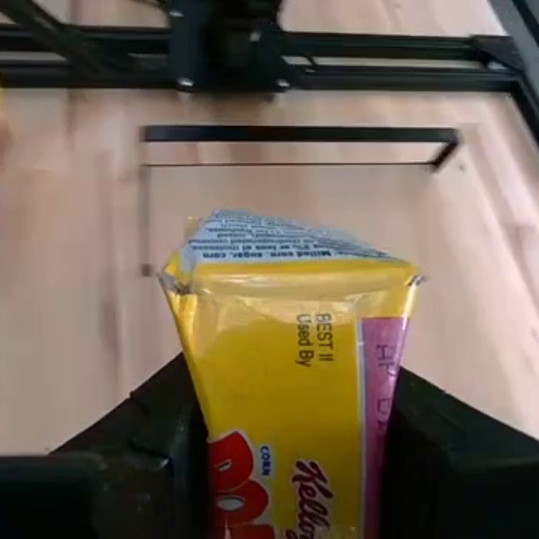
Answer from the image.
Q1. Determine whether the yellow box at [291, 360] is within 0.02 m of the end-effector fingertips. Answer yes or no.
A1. No.

